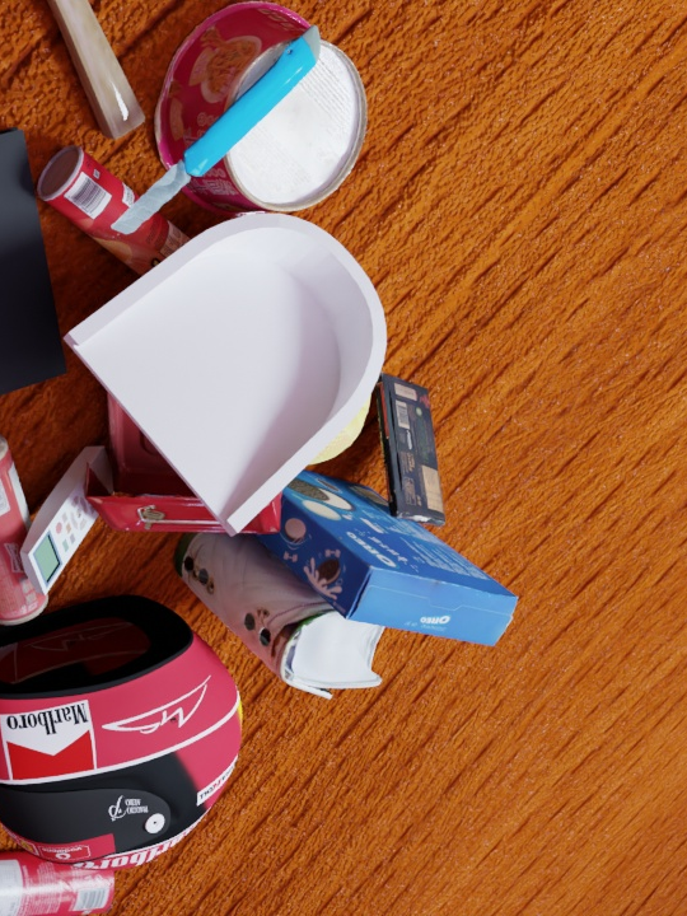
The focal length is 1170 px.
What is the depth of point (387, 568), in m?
1.06
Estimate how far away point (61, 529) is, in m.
0.99
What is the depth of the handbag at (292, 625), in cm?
110.3
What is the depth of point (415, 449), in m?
1.16
